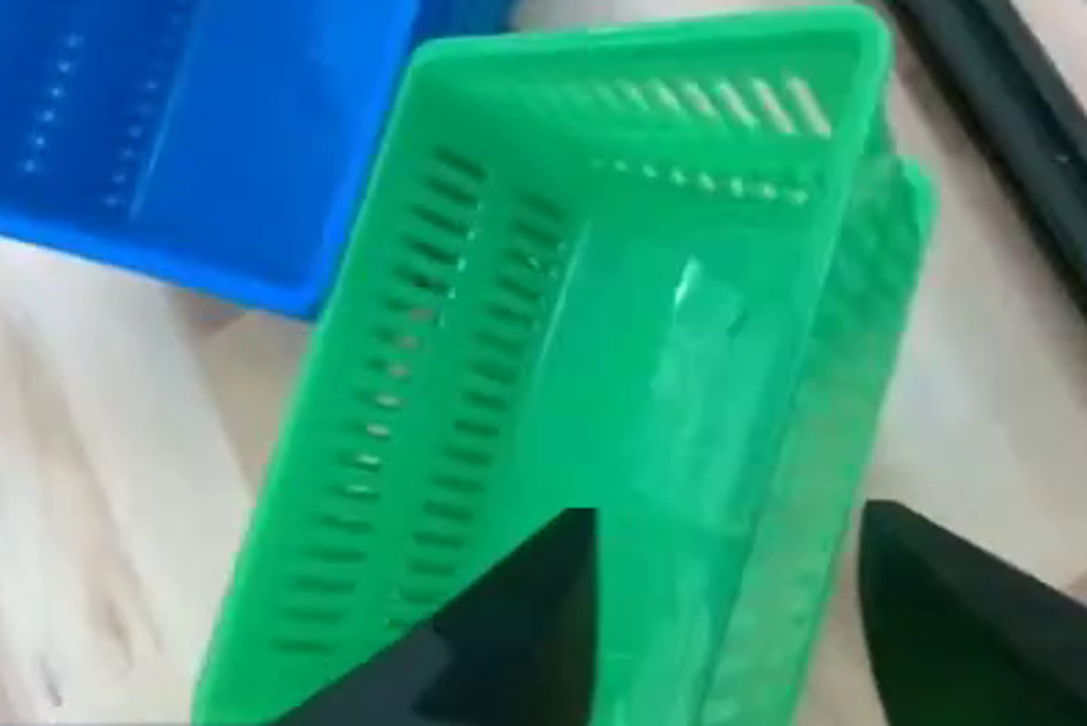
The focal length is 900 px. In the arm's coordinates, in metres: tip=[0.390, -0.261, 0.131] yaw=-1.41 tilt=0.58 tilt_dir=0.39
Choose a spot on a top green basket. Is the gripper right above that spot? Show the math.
Top green basket: at (577, 305)
Where the gripper would land: (754, 565)
Gap right in the image ≈ -0.043 m
Gap up in the image ≈ 0.065 m
Image right, in the arm's axes = (cos(yaw), sin(yaw)) = (cos(-1.41), sin(-1.41)) = (0.160, -0.987)
Image up, in the arm's axes = (-sin(yaw), cos(yaw)) = (0.987, 0.160)
Move = gap right × image right + gap up × image up = -0.043 × (0.160, -0.987) + 0.065 × (0.987, 0.160) = (0.057, 0.053) m
Target = tip + move = (0.390, -0.261) + (0.057, 0.053) = (0.447, -0.208) m
Distance to move = √(0.057² + 0.053²) = 0.078 m
Lined up (within 0.02 m)? 0.078 ≥ 0.02, so no
